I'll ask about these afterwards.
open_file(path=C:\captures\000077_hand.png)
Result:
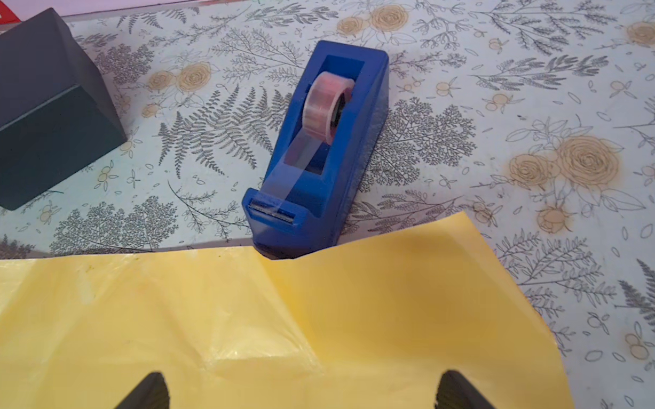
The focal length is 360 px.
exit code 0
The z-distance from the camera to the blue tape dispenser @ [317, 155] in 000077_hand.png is 25 cm.
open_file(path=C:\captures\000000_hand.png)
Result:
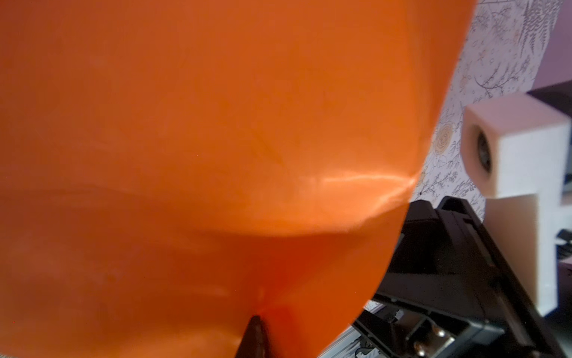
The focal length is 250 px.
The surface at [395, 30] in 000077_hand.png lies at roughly 37 cm from the camera.
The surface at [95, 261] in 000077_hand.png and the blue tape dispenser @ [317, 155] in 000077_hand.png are 21 cm apart.
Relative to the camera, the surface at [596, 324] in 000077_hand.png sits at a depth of 24 cm.
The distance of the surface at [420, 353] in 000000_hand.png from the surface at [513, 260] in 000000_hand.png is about 6 cm.
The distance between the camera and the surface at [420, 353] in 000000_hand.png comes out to 13 cm.
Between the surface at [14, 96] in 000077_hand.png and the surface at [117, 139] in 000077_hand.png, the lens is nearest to the surface at [14, 96] in 000077_hand.png.
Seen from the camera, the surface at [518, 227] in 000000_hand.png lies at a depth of 11 cm.
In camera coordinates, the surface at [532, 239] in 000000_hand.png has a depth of 10 cm.
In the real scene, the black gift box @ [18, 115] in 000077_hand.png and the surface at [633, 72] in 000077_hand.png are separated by 51 cm, point to point.
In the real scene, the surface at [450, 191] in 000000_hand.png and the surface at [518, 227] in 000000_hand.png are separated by 34 cm, point to point.
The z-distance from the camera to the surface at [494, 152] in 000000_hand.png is 9 cm.
